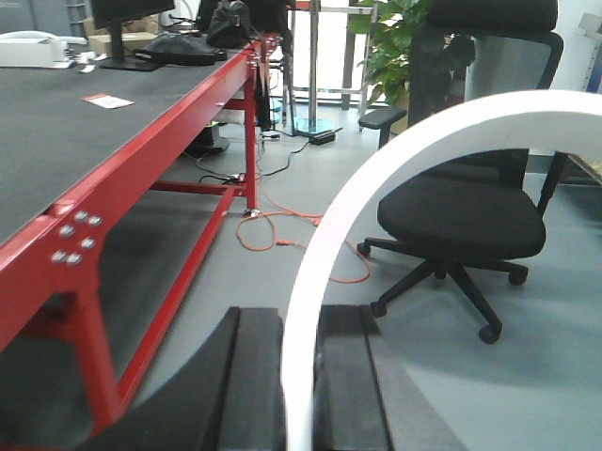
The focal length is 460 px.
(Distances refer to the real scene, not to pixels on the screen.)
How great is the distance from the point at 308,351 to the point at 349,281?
1.862 meters

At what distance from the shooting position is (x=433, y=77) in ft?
5.658

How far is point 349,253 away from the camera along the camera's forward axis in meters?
2.085

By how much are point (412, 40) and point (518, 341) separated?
1.114 metres

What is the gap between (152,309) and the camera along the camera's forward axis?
1725 millimetres

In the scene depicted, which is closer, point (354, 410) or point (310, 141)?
point (354, 410)

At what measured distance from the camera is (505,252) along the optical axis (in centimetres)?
140.5

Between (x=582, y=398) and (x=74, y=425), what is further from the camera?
(x=582, y=398)

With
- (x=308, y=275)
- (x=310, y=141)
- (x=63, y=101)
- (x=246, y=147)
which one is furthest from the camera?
(x=310, y=141)

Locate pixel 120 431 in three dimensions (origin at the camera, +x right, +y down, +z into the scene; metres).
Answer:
(-0.024, 0.033, 0.067)

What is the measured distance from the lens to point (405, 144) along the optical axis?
0.365 feet

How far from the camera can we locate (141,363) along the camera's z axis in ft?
4.285

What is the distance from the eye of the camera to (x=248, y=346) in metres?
0.091

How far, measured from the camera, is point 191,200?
249.5 centimetres

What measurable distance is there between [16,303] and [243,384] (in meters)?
0.598

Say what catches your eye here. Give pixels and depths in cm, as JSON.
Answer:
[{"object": "PVC pipe", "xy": [395, 160], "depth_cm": 10.9}]

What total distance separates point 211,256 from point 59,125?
110.2 centimetres

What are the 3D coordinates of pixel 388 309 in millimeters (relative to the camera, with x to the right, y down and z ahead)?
(370, 398, 1764)
